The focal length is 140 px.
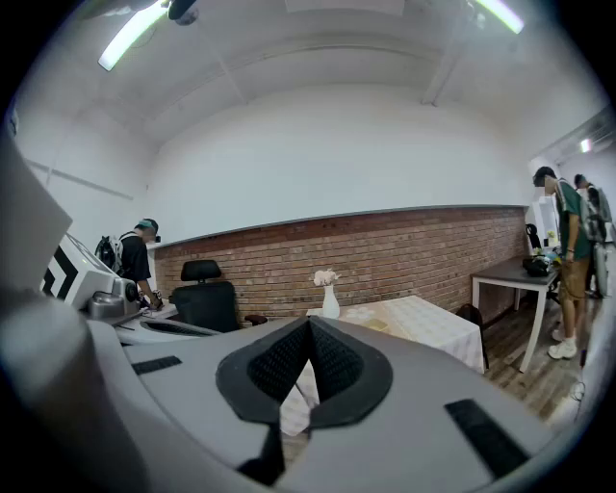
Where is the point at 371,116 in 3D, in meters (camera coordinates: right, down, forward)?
(0.601, -1.245, 1.082)

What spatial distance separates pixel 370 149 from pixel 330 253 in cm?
96.0

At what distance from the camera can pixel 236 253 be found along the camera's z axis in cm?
129.8

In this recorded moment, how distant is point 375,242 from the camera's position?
1153 mm

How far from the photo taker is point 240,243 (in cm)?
130.2

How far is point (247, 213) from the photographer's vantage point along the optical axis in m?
1.147

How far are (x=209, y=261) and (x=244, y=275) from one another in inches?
14.22

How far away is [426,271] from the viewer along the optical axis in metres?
1.071

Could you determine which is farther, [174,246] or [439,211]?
[174,246]

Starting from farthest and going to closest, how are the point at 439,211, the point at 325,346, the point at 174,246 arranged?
the point at 174,246 → the point at 439,211 → the point at 325,346

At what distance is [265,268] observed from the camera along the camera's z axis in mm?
1250

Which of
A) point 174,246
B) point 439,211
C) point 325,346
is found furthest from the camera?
point 174,246

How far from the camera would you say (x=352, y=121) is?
1089 mm

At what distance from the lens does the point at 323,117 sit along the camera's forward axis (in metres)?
1.109

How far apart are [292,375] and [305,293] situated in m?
1.155

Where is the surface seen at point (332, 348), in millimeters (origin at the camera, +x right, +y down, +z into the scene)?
(14, 61, 74)

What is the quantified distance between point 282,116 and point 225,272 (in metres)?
1.629

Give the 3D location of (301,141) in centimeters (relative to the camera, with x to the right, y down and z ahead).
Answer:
(-6.5, -90.5, 111.2)

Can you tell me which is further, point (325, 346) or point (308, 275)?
point (308, 275)

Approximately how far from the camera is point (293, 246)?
4.051 feet

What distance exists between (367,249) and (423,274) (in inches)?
22.38

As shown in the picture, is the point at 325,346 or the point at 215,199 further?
the point at 215,199

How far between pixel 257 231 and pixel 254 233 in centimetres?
3.4
